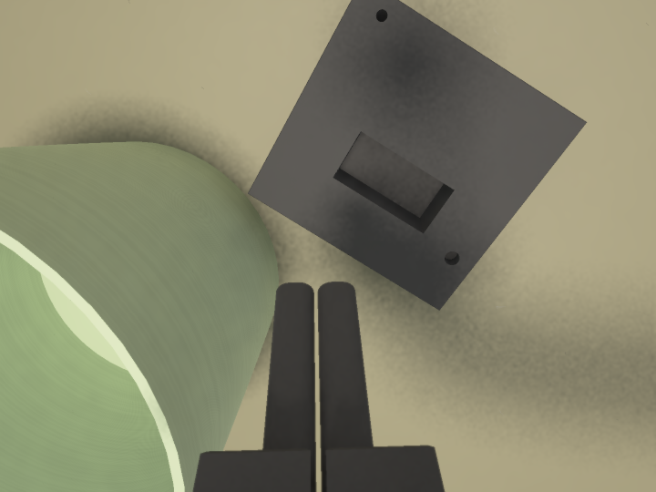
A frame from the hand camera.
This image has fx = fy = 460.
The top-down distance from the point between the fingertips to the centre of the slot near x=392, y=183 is 2.6 centimetres.
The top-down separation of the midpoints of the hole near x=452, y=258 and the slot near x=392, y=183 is 5.5 centimetres.
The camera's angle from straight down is 20 degrees.
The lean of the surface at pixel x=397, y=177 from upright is 90 degrees.
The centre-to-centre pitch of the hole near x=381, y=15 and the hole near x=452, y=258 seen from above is 13.5 centimetres.
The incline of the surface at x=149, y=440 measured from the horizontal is 86 degrees.
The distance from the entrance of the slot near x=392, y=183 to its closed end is 3.6 centimetres.
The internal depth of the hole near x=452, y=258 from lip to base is 1.0 centimetres.
